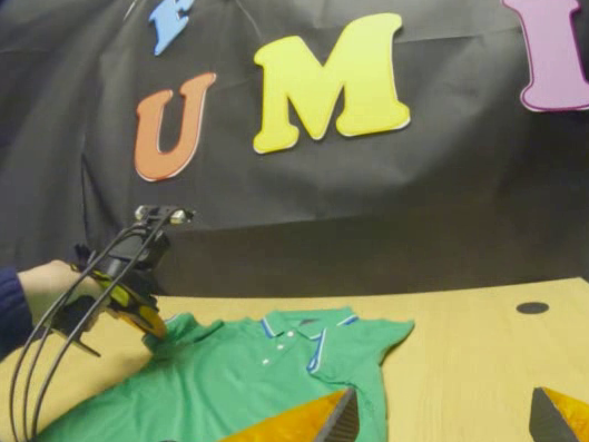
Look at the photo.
[request] What's the camera's distance to pixel (x=221, y=127)?
[reply] Around 0.845 meters.
[request] depth of pixel (x=369, y=150)
[reply] Its depth is about 0.658 meters.
[request] Need to know the nearer one: pixel (x=470, y=336) or pixel (x=393, y=213).
[reply] The closer one is pixel (x=470, y=336).
[request] Tell me if pixel (x=484, y=274) is nearer to the camera than 0.9 meters.
[reply] yes
[request] Quick one: depth of pixel (x=465, y=67)?
[reply] Maybe 0.553 meters.
